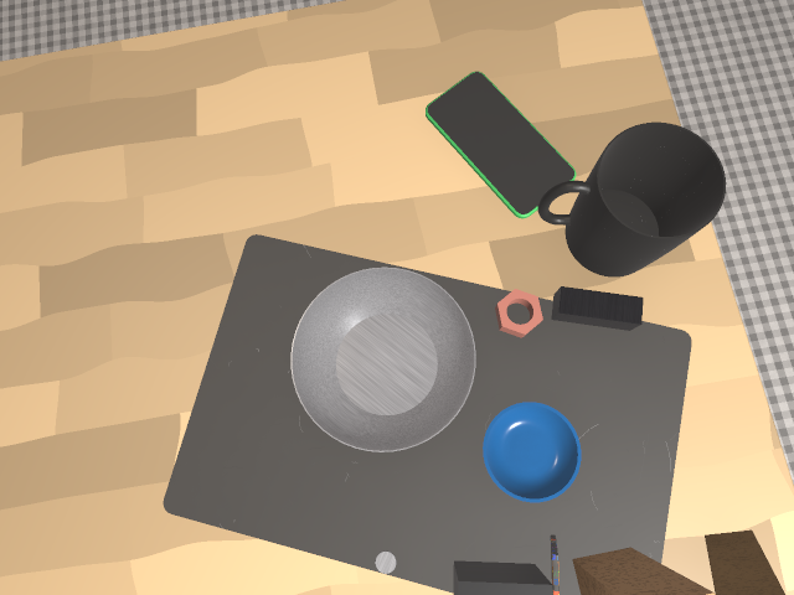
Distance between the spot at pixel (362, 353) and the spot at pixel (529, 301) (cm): 16.4 cm
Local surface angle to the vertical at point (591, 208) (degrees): 1°
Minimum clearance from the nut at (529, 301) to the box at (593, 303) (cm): 1.2 cm
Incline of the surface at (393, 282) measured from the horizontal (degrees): 65°
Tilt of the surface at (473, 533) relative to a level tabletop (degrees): 0°
